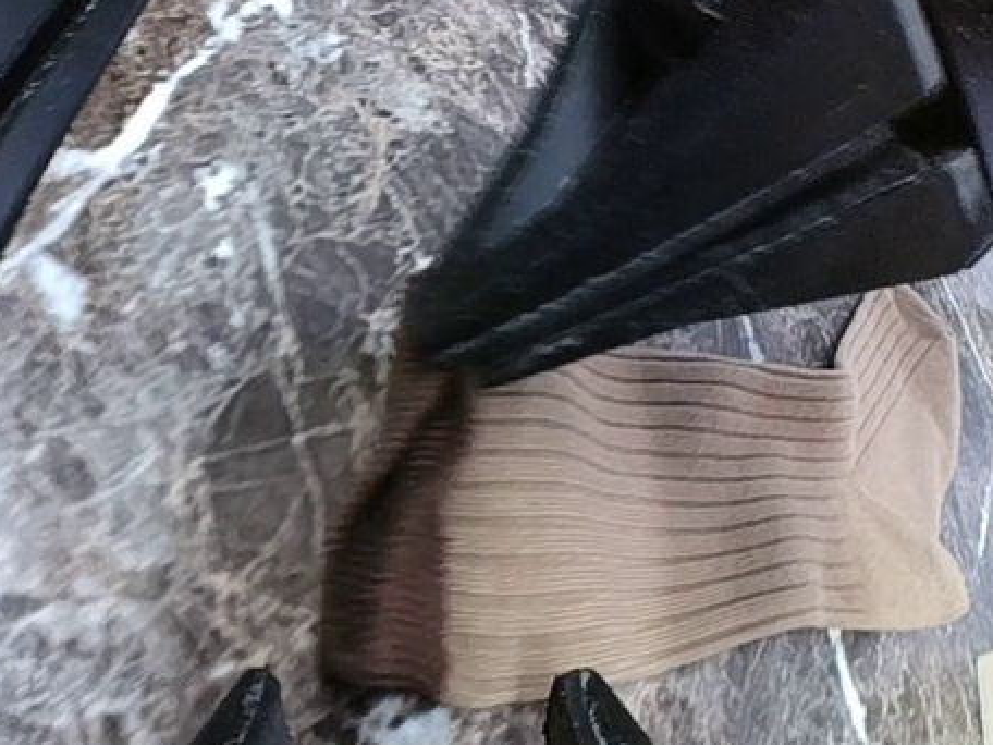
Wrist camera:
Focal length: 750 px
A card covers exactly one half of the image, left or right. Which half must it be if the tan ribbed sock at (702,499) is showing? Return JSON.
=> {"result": "left"}
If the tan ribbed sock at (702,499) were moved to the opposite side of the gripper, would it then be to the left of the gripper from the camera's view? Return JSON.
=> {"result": "yes"}
